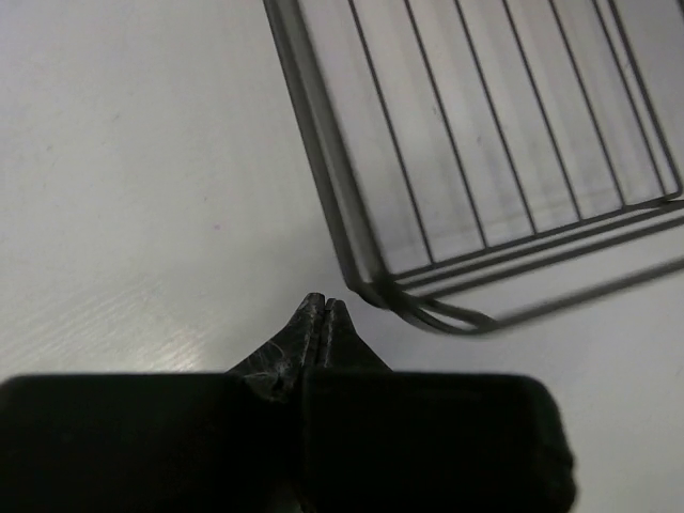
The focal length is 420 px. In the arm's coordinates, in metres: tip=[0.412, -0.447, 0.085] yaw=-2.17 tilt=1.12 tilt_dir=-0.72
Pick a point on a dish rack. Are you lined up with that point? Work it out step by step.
Dish rack: pixel (487, 143)
Going straight down, the gripper lands at: (302, 319)
Error right in the picture ~ 0.102 m
Error up in the picture ~ 0.101 m
Picture right, in the arm's axes = (cos(yaw), sin(yaw)) = (cos(-2.17), sin(-2.17)) = (-0.564, -0.826)
Picture up, in the arm's axes = (-sin(yaw), cos(yaw)) = (0.826, -0.564)
Move = error right * picture right + error up * picture up = 0.102 * (-0.564, -0.826) + 0.101 * (0.826, -0.564) = (0.026, -0.141) m
Target = tip + move = (0.412, -0.447) + (0.026, -0.141) = (0.438, -0.588) m
Distance to move = sqrt(0.026**2 + (-0.141)**2) = 0.143 m
Lined up (within 0.02 m)? 0.143 >= 0.02, so no
